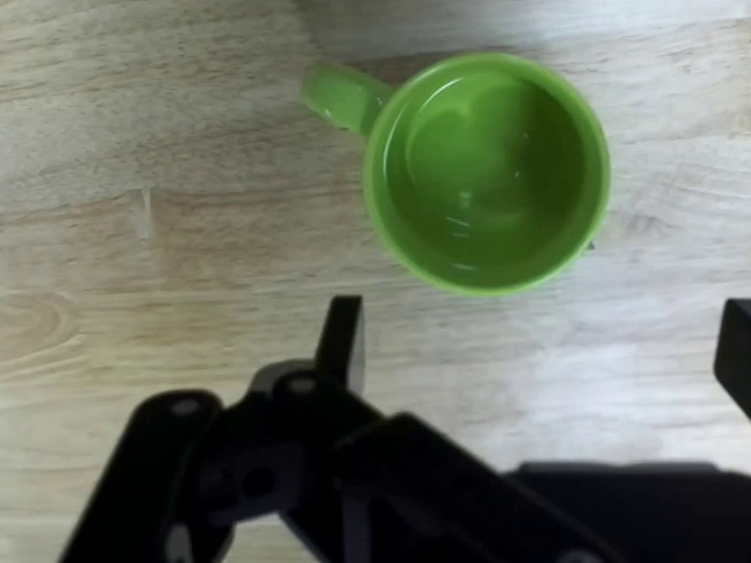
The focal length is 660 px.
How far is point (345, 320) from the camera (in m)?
0.143
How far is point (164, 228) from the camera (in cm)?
34.4
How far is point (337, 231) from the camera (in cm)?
33.7
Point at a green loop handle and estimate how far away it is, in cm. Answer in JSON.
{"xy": [343, 93], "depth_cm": 23.9}
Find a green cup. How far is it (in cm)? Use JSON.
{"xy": [487, 158], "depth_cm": 28.8}
